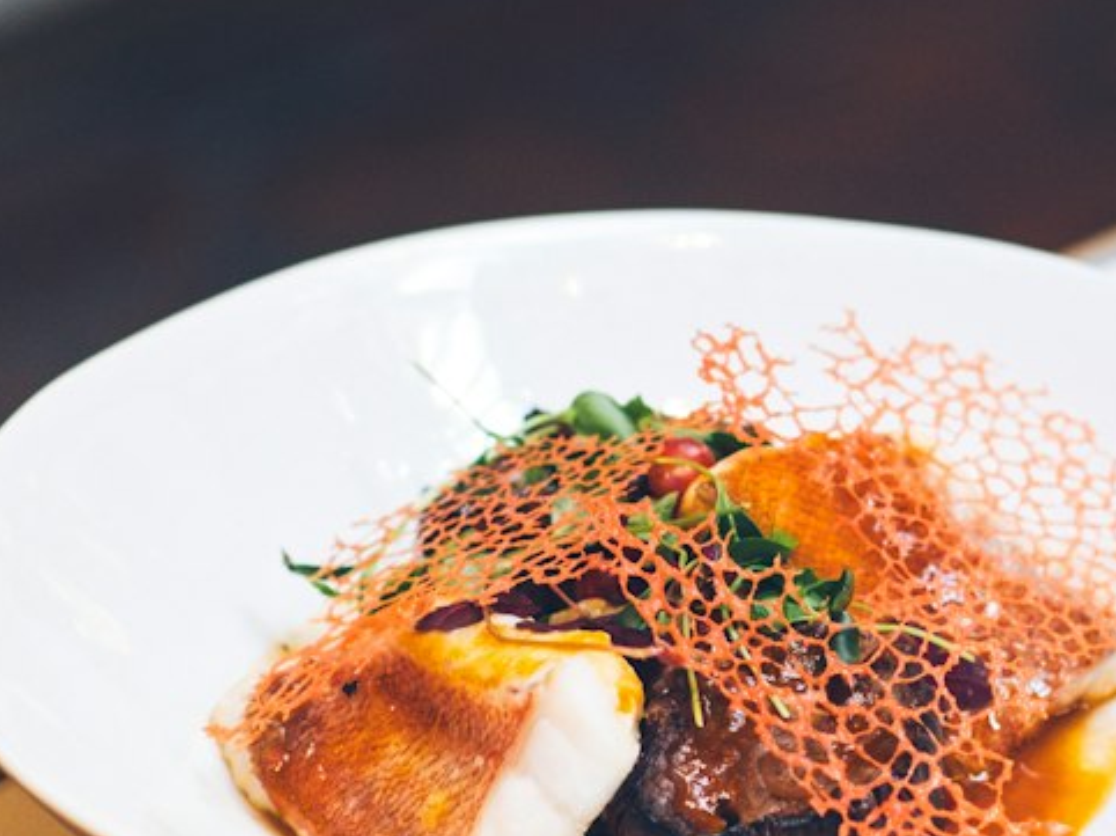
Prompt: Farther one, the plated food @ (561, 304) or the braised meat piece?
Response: The plated food

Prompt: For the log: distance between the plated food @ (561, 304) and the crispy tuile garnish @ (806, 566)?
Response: Approximately 11.6 cm

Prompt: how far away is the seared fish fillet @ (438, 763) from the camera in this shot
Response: Approximately 89.0 cm

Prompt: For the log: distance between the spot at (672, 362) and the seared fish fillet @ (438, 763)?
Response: Approximately 14.0 cm

